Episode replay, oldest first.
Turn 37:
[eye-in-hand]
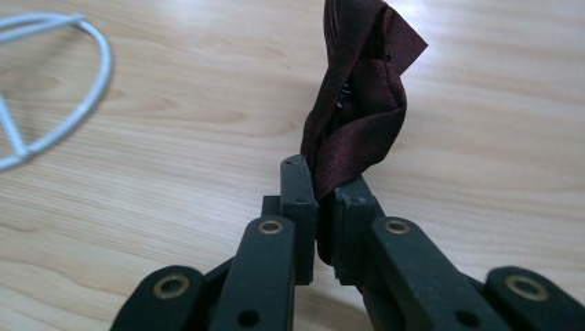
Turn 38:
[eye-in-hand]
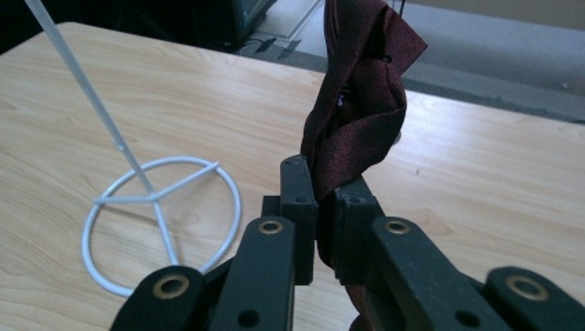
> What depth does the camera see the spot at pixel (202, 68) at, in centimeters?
around 41.2 cm
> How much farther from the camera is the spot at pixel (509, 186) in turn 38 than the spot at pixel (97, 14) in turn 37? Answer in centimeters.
4.7 cm
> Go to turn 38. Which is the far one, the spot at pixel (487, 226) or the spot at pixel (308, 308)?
the spot at pixel (487, 226)
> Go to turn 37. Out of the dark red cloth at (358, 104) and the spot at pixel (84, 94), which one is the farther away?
the spot at pixel (84, 94)
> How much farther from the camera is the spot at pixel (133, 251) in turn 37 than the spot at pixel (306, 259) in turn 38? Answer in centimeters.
7.0 cm
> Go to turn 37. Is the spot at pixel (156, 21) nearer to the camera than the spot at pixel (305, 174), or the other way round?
the spot at pixel (305, 174)
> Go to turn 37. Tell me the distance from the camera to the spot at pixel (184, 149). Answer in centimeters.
around 17.7 cm
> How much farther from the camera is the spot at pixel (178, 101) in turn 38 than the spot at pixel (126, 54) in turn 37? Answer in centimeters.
15.5 cm
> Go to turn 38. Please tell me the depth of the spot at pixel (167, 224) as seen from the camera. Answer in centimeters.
around 26.3 cm
